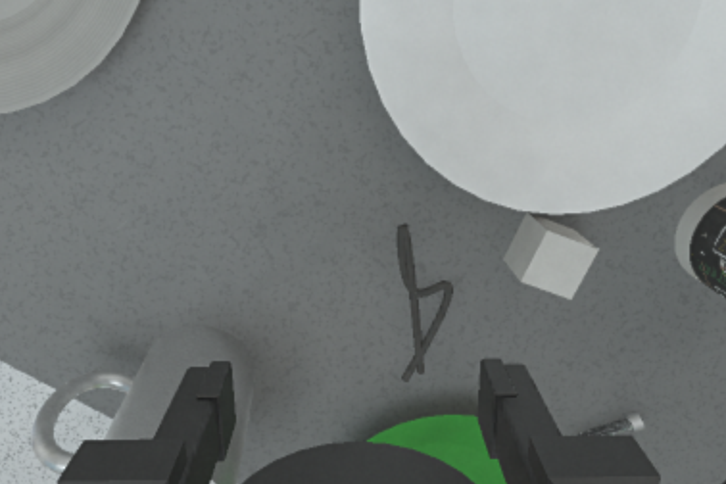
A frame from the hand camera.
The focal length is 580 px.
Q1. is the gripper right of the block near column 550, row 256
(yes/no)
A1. no

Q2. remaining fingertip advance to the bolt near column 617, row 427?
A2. Approx. 19.1 centimetres.

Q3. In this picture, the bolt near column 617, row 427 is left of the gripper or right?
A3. The answer is right.

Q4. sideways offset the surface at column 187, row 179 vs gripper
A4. Something like 9.6 centimetres left.

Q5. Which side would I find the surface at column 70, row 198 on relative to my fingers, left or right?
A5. left

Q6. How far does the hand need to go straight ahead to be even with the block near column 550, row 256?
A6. Estimated 16.0 centimetres.

